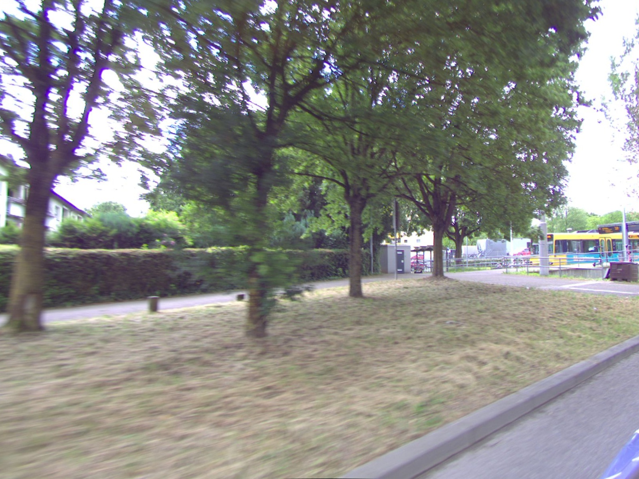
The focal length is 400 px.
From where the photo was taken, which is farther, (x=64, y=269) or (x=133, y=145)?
(x=64, y=269)

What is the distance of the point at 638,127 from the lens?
17163 mm

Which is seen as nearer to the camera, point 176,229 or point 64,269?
point 176,229

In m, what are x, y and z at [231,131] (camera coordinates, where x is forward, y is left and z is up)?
(4.58, 1.01, 1.20)

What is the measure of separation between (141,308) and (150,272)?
4.33m

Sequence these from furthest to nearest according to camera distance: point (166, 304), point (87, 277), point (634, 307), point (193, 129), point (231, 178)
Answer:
point (87, 277) > point (166, 304) > point (634, 307) > point (231, 178) > point (193, 129)

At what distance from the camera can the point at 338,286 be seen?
13841 millimetres

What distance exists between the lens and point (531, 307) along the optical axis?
7.92m

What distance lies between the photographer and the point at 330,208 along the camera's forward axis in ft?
40.8

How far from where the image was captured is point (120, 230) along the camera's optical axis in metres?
13.8

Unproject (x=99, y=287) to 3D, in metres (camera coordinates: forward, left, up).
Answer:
(11.98, 6.52, -1.37)

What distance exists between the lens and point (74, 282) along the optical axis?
11.3 meters

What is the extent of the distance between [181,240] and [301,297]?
215 inches

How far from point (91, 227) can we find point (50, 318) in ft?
17.7

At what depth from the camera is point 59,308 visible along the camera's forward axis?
10.4 m

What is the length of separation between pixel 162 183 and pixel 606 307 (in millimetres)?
8623

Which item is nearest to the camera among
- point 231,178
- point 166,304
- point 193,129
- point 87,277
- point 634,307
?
point 193,129

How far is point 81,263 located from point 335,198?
25.1 ft

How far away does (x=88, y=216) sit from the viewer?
44.8ft

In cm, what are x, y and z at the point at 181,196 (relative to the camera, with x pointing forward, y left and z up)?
(458, 158, 48)

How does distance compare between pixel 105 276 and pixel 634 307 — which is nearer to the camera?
pixel 634 307

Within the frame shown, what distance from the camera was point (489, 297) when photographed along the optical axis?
31.5ft

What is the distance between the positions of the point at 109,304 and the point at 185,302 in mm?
2061
